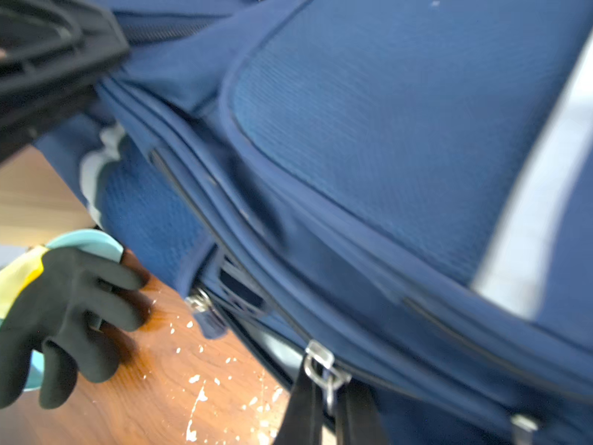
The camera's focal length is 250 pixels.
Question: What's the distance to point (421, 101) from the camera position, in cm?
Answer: 5.8

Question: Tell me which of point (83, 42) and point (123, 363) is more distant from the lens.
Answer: point (123, 363)

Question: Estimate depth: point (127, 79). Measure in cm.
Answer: 8.1

